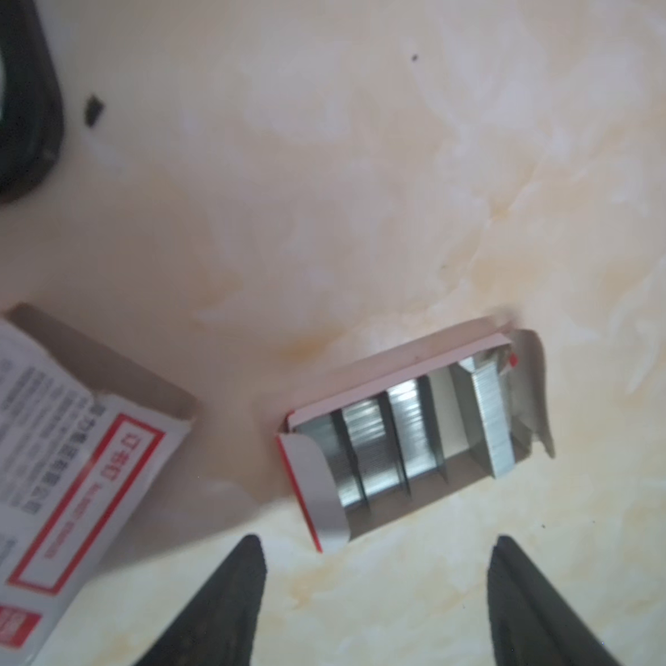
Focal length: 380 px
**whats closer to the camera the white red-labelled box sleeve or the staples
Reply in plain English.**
That's the white red-labelled box sleeve.

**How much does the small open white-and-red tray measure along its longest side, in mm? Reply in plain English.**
Roughly 86 millimeters at its longest.

